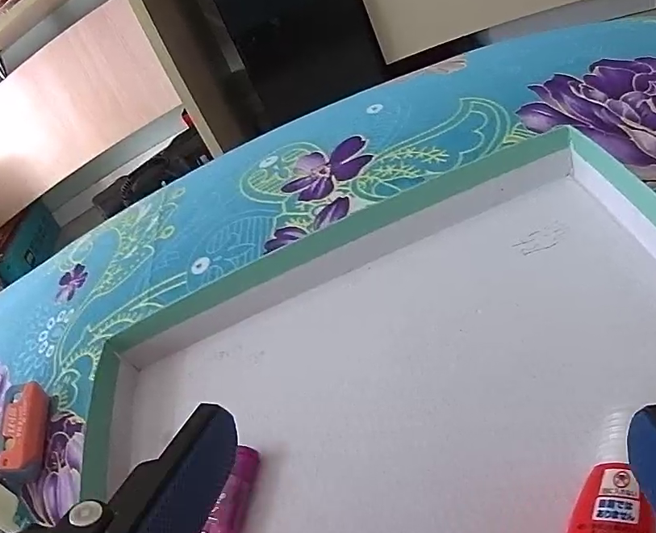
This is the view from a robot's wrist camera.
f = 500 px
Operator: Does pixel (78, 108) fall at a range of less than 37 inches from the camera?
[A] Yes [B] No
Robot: B
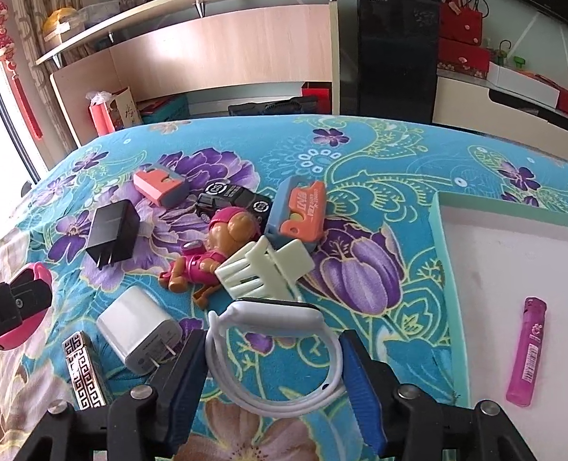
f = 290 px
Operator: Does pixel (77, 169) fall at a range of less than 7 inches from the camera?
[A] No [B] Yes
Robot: A
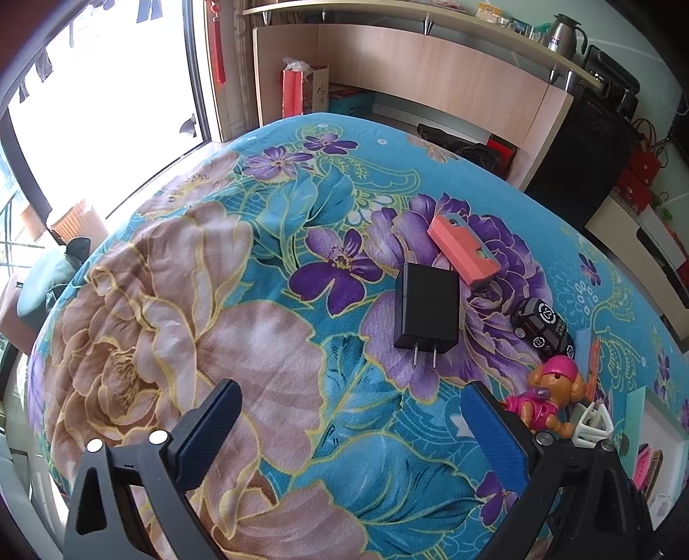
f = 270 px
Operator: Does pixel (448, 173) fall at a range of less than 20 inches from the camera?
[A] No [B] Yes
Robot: B
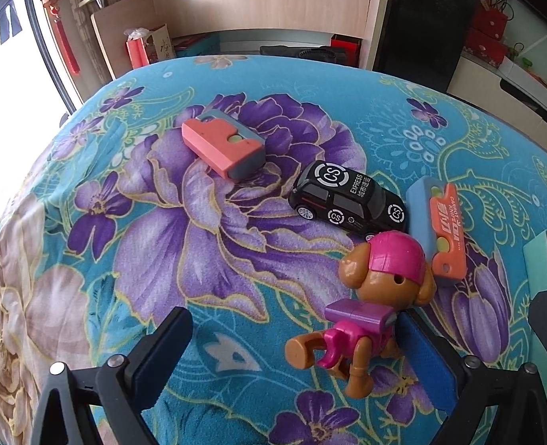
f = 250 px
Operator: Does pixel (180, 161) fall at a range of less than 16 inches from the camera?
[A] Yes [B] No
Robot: A
